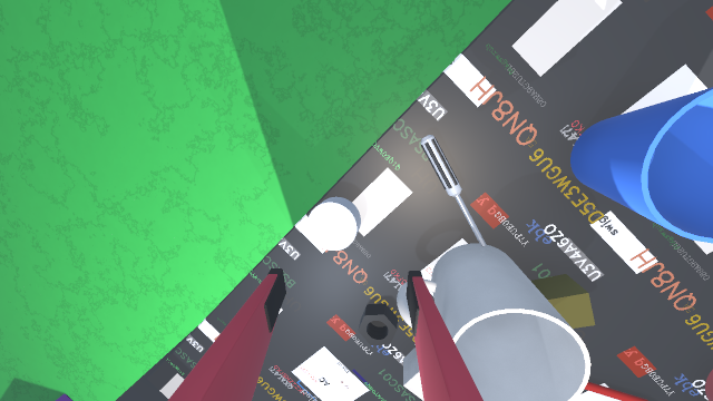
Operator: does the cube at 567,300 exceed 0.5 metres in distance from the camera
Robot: Nope.
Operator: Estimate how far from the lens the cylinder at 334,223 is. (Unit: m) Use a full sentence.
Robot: The cylinder at 334,223 lies at roughly 0.263 metres from the camera.
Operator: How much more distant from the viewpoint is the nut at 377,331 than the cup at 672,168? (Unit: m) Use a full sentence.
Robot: The difference in camera distance, the nut at 377,331 minus the cup at 672,168, is 0.098 metres.
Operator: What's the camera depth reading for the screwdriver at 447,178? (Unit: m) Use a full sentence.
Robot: Relative to the camera, the screwdriver at 447,178 sits at a depth of 0.245 metres.
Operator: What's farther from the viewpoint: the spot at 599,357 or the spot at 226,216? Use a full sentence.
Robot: Of the spot at 599,357 and the spot at 226,216, the more remote from the camera is the spot at 226,216.
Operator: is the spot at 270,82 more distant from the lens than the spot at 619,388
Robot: Yep.
